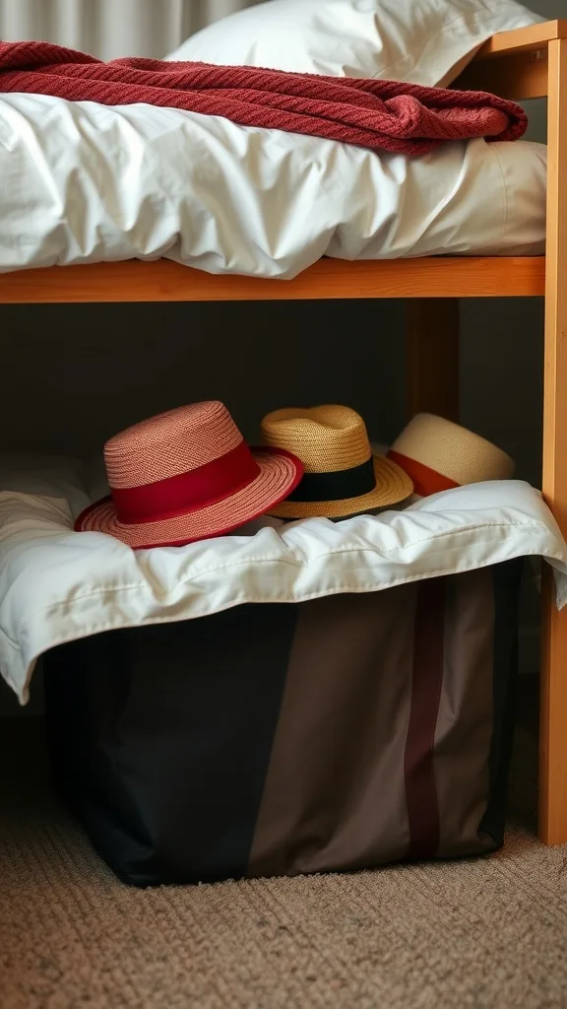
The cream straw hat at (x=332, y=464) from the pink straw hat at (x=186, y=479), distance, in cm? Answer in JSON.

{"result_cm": 25}

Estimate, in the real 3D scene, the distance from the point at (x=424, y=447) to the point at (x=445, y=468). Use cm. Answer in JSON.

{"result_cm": 6}

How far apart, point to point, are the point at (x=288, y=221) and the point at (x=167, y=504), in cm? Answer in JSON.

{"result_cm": 42}

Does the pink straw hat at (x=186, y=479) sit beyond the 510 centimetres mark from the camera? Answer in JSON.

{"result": false}

